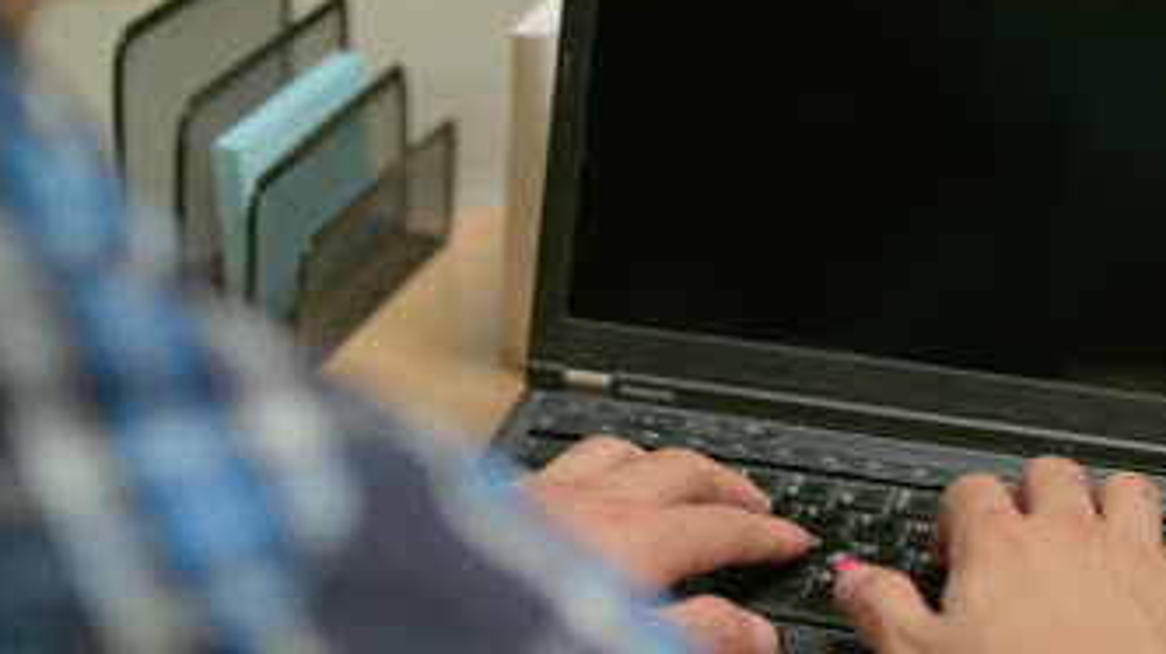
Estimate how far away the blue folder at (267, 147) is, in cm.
154.1
